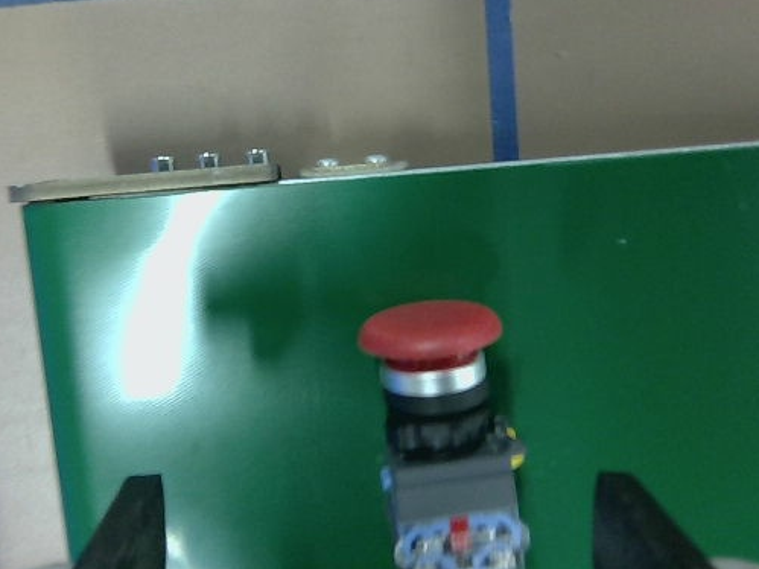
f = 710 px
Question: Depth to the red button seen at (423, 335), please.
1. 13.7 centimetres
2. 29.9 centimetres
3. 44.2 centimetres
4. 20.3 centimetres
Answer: 4

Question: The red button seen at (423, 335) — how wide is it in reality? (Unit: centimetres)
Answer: 2.1 centimetres.

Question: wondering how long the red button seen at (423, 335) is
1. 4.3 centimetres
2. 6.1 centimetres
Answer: 1

